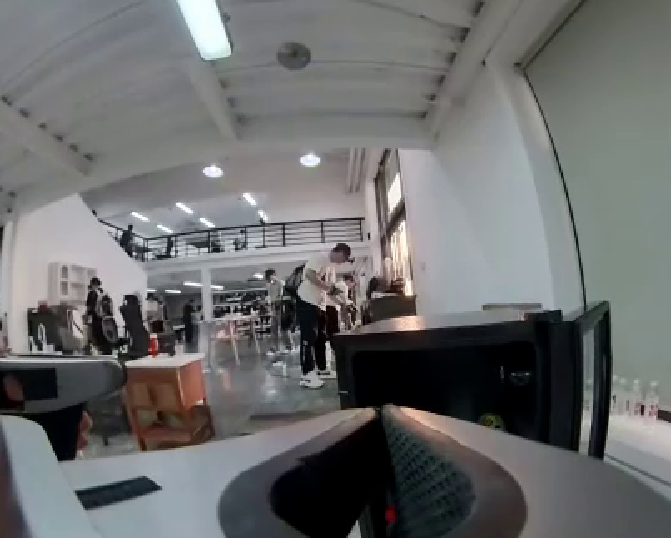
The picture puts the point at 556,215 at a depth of 1.136 m.
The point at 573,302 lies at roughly 1.037 m from the camera.
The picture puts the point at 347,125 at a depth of 2.546 m.
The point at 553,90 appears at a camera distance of 1.114 m.
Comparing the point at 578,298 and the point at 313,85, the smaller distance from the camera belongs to the point at 578,298.
